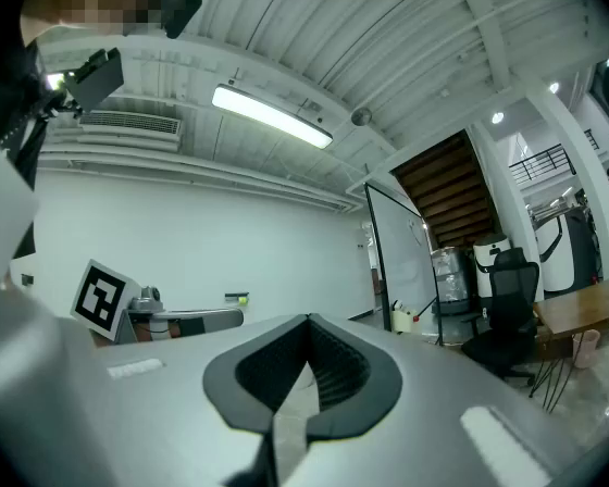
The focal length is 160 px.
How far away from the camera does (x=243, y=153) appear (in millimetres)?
1930

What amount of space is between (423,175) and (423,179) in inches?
6.81

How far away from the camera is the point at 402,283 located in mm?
874

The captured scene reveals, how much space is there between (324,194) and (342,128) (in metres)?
1.009

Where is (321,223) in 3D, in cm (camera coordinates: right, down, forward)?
(30.6, -36.5, 295.5)

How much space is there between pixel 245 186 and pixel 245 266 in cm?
118.3

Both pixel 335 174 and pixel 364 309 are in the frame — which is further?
pixel 364 309

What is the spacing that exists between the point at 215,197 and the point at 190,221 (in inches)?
18.97

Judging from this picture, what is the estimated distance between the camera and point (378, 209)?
2.982 feet

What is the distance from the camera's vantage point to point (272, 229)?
240.6cm

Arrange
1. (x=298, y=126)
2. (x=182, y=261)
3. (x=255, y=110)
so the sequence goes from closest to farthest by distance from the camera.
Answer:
(x=255, y=110)
(x=298, y=126)
(x=182, y=261)

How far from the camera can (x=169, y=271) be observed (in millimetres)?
1570

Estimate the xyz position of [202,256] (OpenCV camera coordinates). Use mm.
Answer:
(-1231, 160, 1818)

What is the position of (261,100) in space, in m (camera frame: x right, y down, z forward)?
(-0.338, -1.098, 0.995)

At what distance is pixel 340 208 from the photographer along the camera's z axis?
3.187 metres

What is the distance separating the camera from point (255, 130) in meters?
1.605

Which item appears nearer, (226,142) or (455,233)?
(226,142)

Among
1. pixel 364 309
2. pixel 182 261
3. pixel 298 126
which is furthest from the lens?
pixel 364 309

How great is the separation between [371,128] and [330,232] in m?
1.868

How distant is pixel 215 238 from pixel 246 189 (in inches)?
31.49

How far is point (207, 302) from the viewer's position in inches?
66.89

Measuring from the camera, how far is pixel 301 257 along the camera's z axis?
8.338ft

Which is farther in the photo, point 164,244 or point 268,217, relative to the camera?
point 268,217
